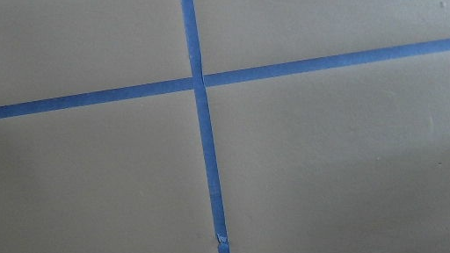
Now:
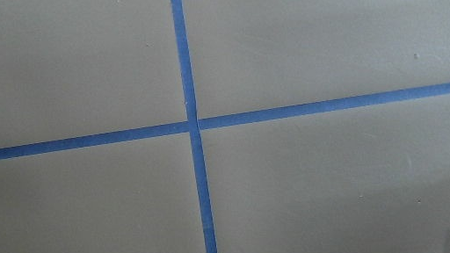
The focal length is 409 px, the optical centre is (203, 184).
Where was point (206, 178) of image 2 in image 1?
[213, 140]
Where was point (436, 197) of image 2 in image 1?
out of view
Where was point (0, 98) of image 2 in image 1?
out of view
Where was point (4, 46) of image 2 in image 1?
out of view
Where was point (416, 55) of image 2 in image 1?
[442, 4]
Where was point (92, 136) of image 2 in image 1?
[88, 94]
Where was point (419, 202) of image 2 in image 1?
[439, 164]
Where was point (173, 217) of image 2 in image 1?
[177, 182]
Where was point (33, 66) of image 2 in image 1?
[20, 15]
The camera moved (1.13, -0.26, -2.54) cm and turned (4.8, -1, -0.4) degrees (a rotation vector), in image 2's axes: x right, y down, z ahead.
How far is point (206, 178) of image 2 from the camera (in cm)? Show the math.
In image 1: (213, 140)
Lens distortion: small
With the camera's turn undone = (213, 140) rotated by (-4.8, 1, 0.4) degrees = (220, 175)
Shift in x = 220 - 206 = 14 px
Pixels from centre = 220 - 203 = 17 px
Depth = (focal length * move right - pixels from centre * move ahead) / shift = (409 * 1.13 - 17 * (-2.54)) / 14 = (462.17 - (-43.18)) / 14 = 505.35 / 14 = 36.1 cm
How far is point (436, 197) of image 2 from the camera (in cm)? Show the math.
In image 1: out of view, so can't triangulate
Depth ≈ 36.3 cm
